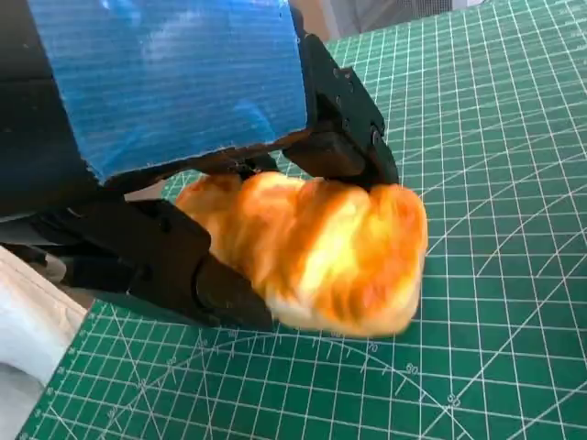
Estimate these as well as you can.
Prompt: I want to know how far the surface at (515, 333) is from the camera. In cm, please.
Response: 12.1 centimetres

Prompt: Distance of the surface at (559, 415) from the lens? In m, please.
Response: 0.104 metres

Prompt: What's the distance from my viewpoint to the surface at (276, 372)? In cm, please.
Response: 14.2 centimetres

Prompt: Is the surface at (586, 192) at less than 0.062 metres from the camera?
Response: nope

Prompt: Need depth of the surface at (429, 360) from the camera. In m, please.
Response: 0.125 metres

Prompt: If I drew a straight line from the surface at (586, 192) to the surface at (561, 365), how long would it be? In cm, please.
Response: 7.5 centimetres

